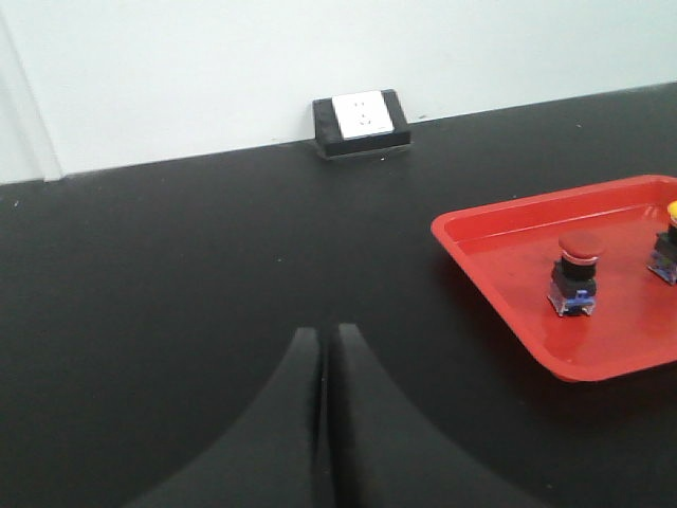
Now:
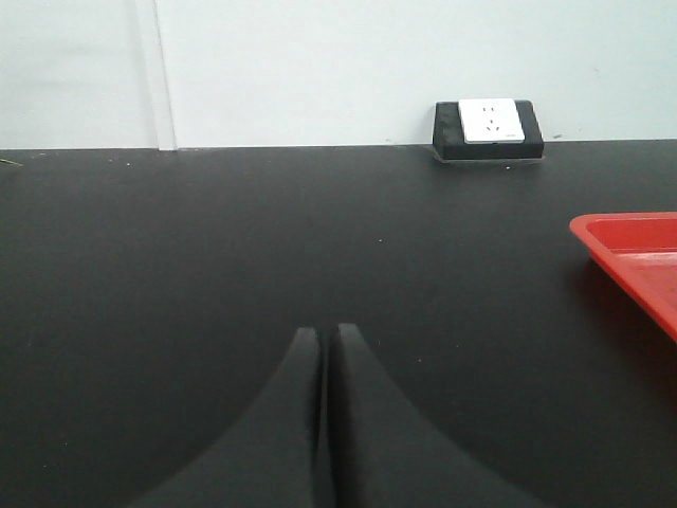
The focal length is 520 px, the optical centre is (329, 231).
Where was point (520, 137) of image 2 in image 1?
[390, 128]
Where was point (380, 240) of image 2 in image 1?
[278, 260]
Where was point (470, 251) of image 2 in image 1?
[355, 259]
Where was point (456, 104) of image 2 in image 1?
[330, 101]
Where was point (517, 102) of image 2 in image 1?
[384, 92]
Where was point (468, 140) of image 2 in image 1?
[345, 136]
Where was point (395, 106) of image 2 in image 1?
[275, 108]
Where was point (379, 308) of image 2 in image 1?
[284, 333]
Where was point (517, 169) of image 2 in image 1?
[390, 160]
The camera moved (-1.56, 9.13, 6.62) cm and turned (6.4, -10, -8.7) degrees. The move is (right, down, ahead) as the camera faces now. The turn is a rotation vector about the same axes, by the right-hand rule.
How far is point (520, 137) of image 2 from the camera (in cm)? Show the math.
Same point in image 1: (390, 128)
Lens distortion: small
With the camera's turn undone = (390, 128) rotated by (-6.4, 10, 8.7) degrees = (494, 202)
Disparity in y = 202 - 137 = 65 px
Pixels from centre = 202 - 231 = -29 px
Depth = (focal length * move down - pixels from centre * move ahead) / disparity = (520 * 9.13 - (-29) * 6.62) / 65 = (4747.6 - (-191.98)) / 65 = 4939.58 / 65 = 76.0 cm
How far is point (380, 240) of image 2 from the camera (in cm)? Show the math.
Same point in image 1: (278, 260)
Lens distortion: small
With the camera's turn undone = (278, 260) rotated by (-6.4, 10, 8.7) degrees = (360, 317)
Disparity in y = 317 - 240 = 77 px
Pixels from centre = 317 - 231 = 86 px
Depth = (focal length * move down - pixels from centre * move ahead) / disparity = (520 * 9.13 - 86 * 6.62) / 77 = (4747.6 - 569.32) / 77 = 4178.28 / 77 = 54.3 cm
